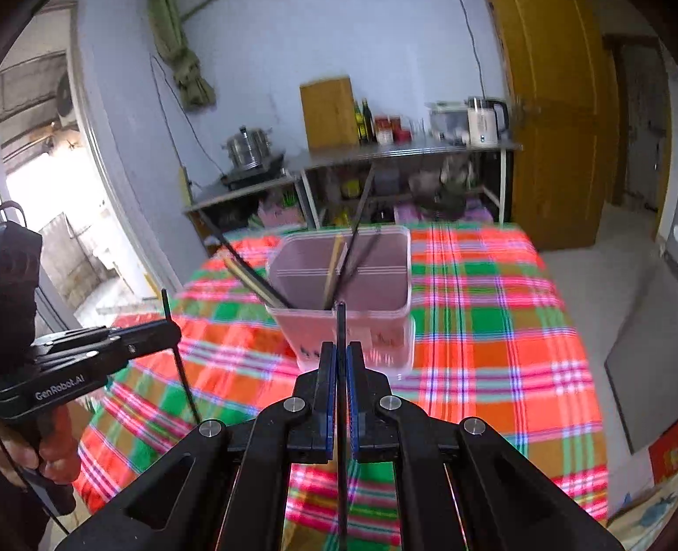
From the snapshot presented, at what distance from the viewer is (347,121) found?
55.33 inches

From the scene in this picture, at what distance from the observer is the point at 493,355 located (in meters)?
0.28

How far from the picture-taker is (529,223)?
4.347 feet

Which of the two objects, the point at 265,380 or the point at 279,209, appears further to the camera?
the point at 279,209

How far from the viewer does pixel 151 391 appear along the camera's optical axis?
13.18 inches

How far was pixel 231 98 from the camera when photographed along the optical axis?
1397 mm

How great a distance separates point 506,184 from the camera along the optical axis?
3.900 feet

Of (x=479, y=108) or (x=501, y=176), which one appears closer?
(x=479, y=108)

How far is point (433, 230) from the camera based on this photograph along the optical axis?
55.2cm

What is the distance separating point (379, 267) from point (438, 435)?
254 mm

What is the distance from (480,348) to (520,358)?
0.181ft

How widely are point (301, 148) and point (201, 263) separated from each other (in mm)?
972

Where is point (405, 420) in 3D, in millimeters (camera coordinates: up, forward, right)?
(-43, 70, 20)

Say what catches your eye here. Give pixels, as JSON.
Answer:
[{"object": "doorway", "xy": [55, 234]}]

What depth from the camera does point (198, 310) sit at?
479mm

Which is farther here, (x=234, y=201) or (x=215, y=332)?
(x=234, y=201)

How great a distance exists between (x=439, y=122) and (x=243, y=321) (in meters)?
1.45

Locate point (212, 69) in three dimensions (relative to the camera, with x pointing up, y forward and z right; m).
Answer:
(1.375, 1.257, -0.836)
